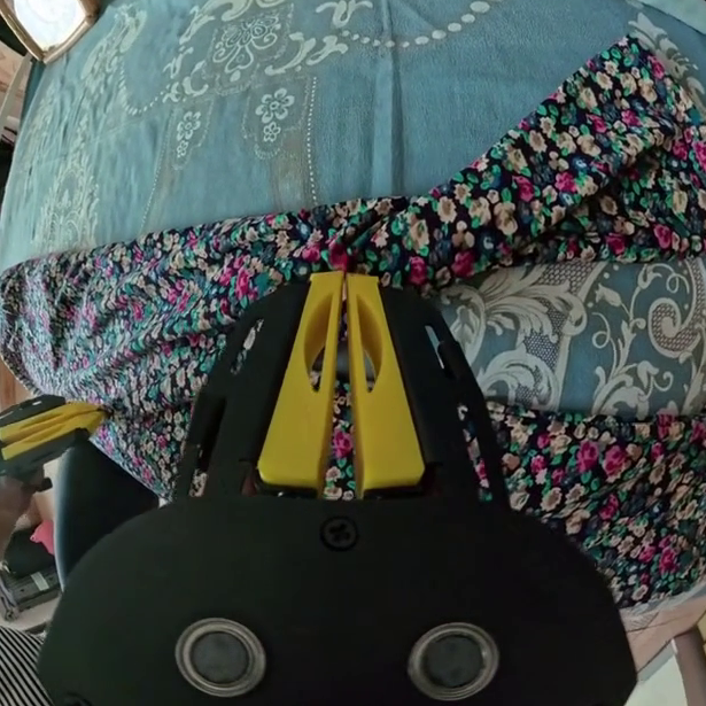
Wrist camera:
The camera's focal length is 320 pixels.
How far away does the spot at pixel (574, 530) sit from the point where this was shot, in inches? Roughly 7.0 inches.
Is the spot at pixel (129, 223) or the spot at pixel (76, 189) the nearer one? The spot at pixel (129, 223).
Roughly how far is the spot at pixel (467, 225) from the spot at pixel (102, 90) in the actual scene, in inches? Roughly 25.3 inches.
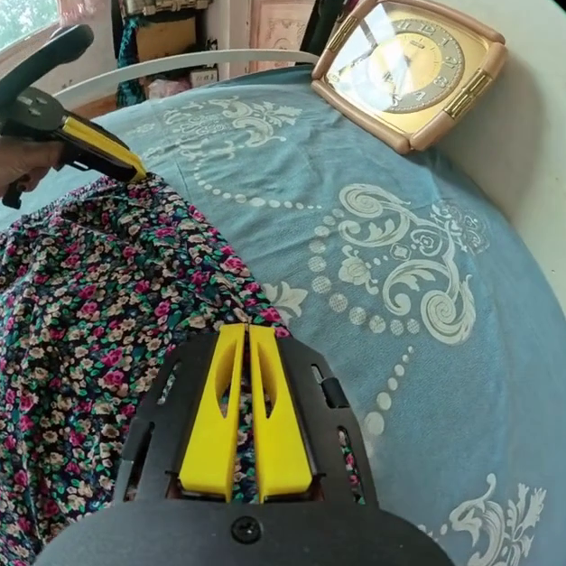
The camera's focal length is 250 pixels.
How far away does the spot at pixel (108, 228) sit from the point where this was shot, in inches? Roughly 10.2 inches.
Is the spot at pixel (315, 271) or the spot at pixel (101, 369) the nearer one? The spot at pixel (101, 369).
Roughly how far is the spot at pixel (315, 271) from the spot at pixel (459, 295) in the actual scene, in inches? Roughly 7.5 inches.
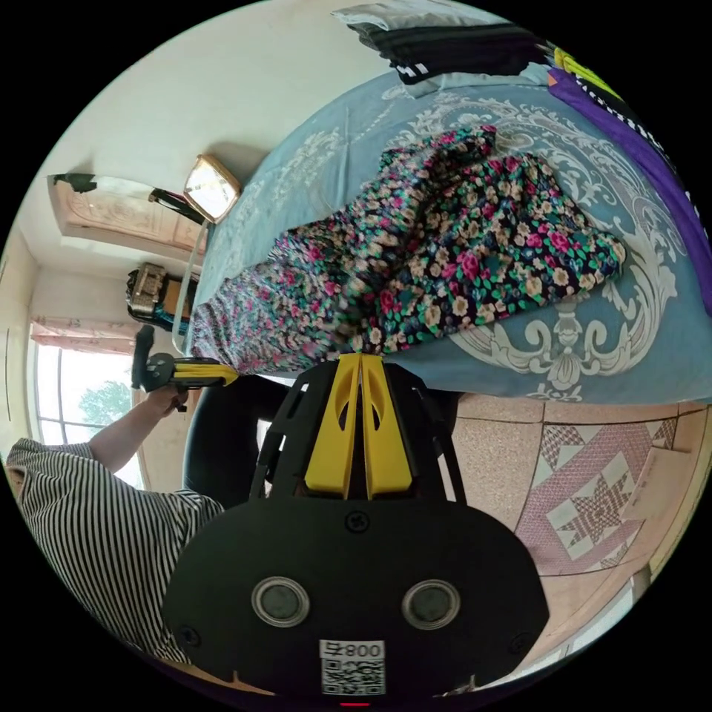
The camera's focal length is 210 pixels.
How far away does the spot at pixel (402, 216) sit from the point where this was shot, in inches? Roughly 8.2 inches.
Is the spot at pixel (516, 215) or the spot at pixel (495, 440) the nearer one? The spot at pixel (516, 215).
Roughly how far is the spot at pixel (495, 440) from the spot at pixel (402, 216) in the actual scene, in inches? Roughly 36.4 inches.
